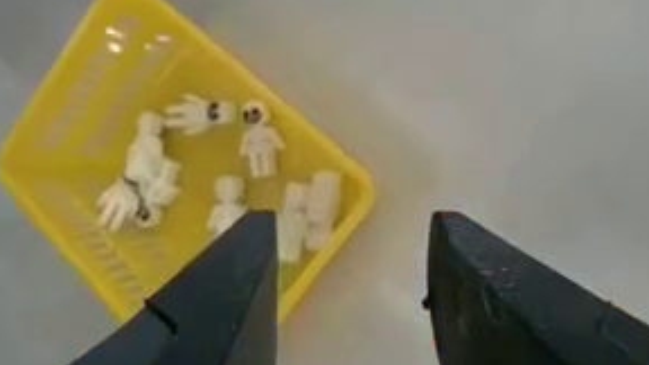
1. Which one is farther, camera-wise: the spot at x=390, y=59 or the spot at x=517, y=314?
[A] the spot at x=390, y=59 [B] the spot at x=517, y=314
[A] the spot at x=390, y=59
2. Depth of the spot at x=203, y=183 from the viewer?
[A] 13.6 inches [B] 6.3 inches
[A] 13.6 inches
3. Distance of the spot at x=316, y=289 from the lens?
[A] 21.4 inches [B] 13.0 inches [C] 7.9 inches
[B] 13.0 inches
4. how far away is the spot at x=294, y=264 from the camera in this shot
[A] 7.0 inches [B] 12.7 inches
[B] 12.7 inches
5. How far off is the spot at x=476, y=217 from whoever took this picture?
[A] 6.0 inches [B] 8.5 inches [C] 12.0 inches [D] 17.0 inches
[C] 12.0 inches
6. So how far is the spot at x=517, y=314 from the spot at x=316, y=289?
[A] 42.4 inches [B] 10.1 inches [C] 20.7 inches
[B] 10.1 inches
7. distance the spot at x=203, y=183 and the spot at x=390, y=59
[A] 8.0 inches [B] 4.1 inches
[B] 4.1 inches
